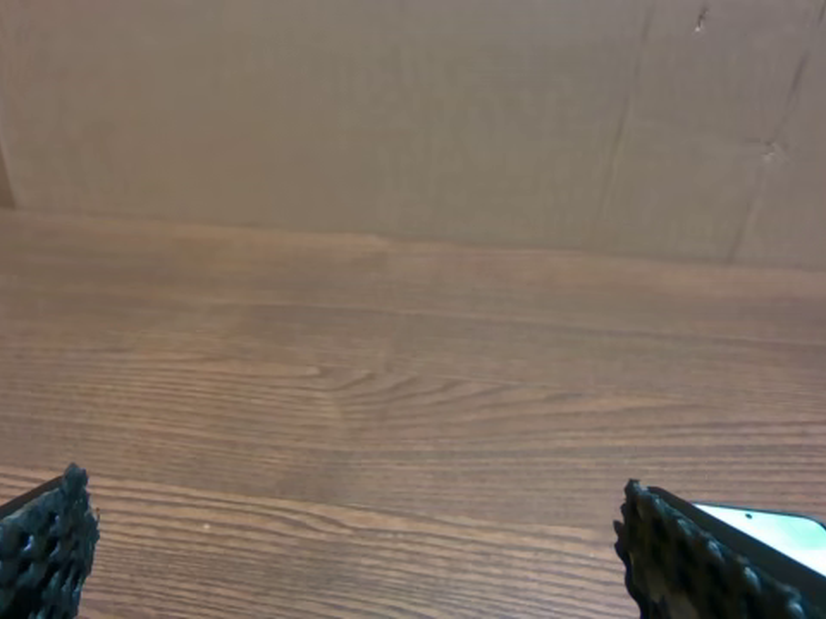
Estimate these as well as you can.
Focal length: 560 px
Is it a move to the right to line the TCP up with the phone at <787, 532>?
yes
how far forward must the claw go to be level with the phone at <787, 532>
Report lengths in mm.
Still 134 millimetres.
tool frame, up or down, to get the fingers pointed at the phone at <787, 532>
It's down in the gripper's frame.
